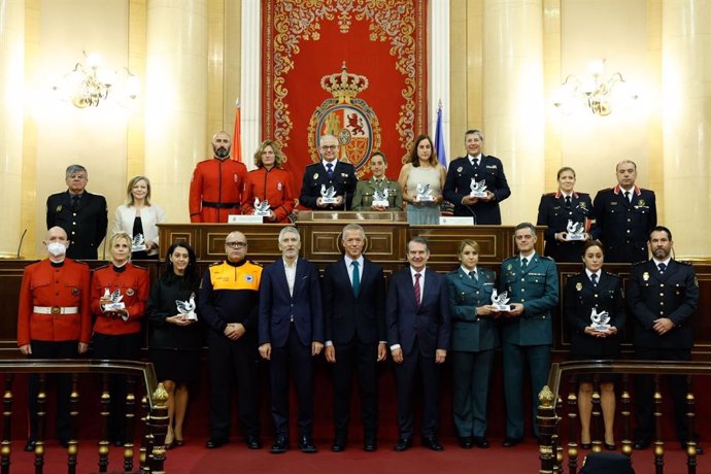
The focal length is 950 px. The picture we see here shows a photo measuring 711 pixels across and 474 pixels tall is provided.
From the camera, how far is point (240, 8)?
12438 mm

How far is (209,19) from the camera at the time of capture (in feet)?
40.4

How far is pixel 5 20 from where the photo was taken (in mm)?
10305

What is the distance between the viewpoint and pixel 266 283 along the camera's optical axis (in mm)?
7059

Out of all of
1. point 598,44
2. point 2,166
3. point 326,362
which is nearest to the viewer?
point 326,362

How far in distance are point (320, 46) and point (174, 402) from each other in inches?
258

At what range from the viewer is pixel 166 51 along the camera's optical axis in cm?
1105

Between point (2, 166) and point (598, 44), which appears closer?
point (2, 166)

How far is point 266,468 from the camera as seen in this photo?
20.9 feet

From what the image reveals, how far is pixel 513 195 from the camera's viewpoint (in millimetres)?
11141

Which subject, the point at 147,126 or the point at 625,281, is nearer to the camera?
the point at 625,281

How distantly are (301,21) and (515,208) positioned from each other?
12.7 ft

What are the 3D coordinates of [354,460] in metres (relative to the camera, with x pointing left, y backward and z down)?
(0.00, -6.68, 1.57)

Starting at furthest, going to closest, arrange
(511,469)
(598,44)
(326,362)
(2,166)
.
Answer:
1. (598,44)
2. (2,166)
3. (326,362)
4. (511,469)

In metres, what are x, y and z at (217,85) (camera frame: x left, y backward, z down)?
(1.77, -12.25, -1.96)

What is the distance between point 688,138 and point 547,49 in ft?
8.01

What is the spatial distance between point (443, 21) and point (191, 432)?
6.97 metres

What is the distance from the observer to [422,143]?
8422mm

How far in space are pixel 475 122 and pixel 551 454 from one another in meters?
7.65

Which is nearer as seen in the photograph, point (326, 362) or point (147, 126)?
point (326, 362)

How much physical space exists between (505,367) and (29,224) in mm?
6485

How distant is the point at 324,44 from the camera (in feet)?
40.9

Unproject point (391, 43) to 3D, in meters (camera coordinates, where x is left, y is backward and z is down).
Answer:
(-0.47, -12.49, -2.54)
